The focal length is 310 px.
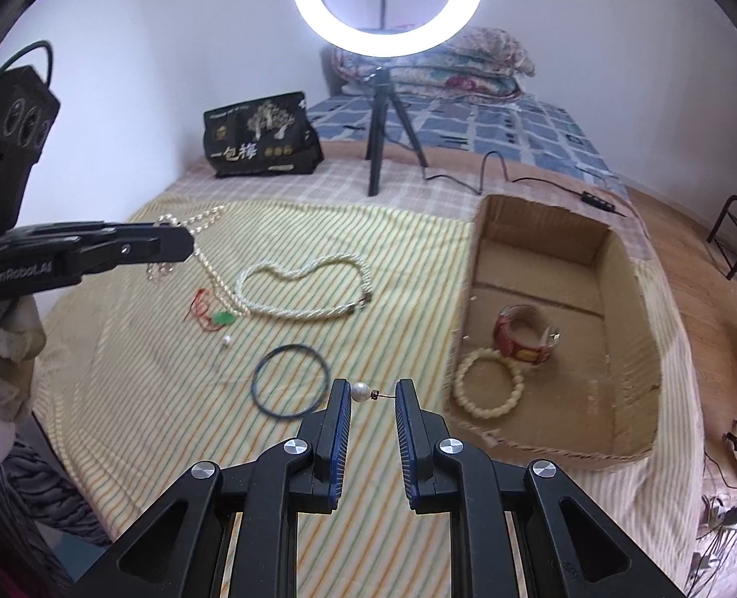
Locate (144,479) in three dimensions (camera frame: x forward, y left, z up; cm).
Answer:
(18.2, 20.1, -15.8)

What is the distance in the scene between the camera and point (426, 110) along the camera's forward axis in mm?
812

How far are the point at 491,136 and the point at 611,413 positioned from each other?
0.70 meters

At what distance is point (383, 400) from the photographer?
0.23 m

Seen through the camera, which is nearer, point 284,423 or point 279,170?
point 284,423

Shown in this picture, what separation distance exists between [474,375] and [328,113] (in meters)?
0.94

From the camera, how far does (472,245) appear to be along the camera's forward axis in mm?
253

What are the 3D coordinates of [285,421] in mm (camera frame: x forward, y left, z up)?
(222, 66, -96)

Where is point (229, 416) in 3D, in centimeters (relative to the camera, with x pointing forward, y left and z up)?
(22.6, 11.8, -9.9)

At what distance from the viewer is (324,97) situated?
103.2 centimetres

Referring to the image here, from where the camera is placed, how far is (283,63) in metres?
0.75

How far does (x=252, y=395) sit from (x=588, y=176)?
74.6 cm

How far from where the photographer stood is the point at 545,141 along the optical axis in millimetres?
662

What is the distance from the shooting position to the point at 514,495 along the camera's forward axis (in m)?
0.06

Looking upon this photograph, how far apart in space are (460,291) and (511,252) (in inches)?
3.49

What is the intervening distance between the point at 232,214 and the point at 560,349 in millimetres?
465

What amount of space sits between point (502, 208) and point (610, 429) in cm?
25.2

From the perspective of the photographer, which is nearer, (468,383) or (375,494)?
(375,494)

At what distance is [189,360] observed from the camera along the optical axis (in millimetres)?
265

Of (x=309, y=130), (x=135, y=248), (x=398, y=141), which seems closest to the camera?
(x=135, y=248)

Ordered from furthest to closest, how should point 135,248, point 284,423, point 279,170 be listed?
point 279,170 → point 284,423 → point 135,248

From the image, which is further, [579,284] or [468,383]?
[579,284]

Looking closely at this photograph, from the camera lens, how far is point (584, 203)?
1.341 feet
